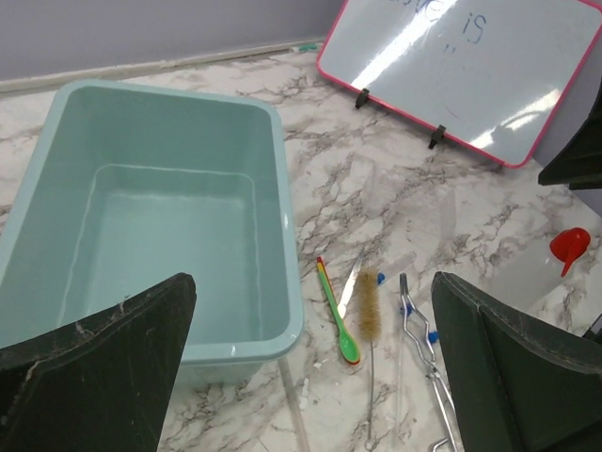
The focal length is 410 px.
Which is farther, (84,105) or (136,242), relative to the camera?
(136,242)

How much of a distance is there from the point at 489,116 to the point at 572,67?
15.4cm

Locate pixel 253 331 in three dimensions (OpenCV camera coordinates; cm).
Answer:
(-5.0, 11.5, 44.6)

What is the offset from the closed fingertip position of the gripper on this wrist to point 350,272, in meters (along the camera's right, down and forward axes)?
(0.059, 0.039, 0.372)

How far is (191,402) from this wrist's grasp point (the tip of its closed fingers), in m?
0.306

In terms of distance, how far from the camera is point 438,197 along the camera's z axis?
64.3 cm

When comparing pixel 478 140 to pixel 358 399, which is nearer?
pixel 358 399

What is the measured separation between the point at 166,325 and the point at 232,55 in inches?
28.67

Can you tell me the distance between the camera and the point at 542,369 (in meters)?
0.071

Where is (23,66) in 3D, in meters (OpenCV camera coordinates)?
(-0.390, -0.225, 0.607)

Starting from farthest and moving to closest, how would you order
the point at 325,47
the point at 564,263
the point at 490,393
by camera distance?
1. the point at 325,47
2. the point at 564,263
3. the point at 490,393

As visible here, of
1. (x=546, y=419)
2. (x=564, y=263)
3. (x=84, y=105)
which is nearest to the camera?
(x=546, y=419)

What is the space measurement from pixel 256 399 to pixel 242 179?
0.261 metres

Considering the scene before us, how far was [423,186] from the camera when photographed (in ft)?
2.137

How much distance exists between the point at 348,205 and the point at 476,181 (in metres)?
0.260

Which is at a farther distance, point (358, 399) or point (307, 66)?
point (307, 66)

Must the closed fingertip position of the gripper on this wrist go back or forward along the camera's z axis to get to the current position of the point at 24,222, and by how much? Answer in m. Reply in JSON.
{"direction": "forward", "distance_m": 0.168}

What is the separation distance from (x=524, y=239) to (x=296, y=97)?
1.485 feet

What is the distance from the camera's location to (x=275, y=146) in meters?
0.419

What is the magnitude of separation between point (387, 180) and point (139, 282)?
387mm

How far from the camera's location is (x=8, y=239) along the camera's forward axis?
11.93 inches

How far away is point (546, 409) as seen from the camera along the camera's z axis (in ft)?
0.230

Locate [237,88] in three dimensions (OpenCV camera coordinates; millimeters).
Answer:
(-106, -234, 704)

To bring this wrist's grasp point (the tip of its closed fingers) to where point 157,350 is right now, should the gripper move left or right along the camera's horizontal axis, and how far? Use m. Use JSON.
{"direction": "left", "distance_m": 0.046}

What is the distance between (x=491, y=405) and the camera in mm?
94

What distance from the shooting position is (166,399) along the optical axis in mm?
127

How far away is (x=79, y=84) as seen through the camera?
0.413 m
